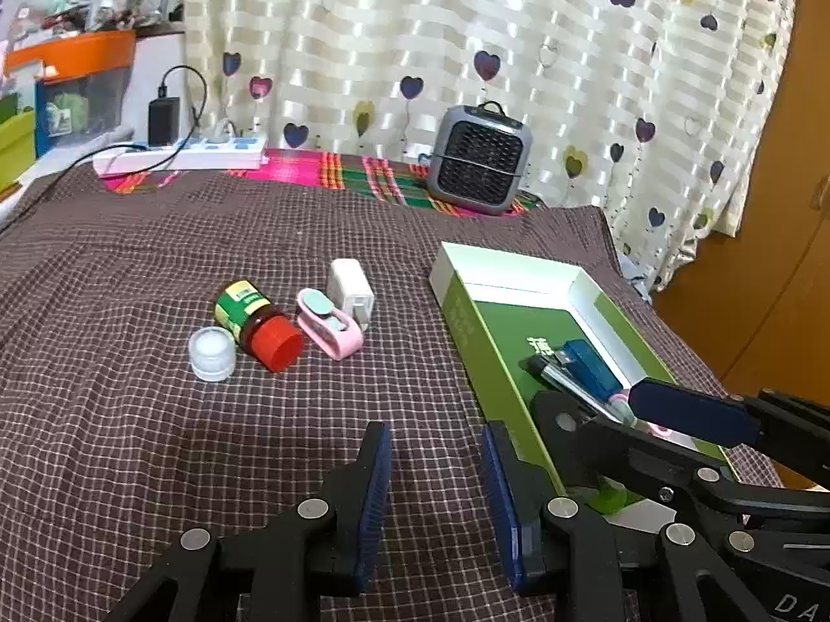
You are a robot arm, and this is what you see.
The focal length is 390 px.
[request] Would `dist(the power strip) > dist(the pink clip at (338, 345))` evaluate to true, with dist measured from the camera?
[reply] Yes
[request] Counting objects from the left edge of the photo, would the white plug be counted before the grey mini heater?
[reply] Yes
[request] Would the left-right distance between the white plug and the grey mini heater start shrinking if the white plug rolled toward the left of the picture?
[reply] No
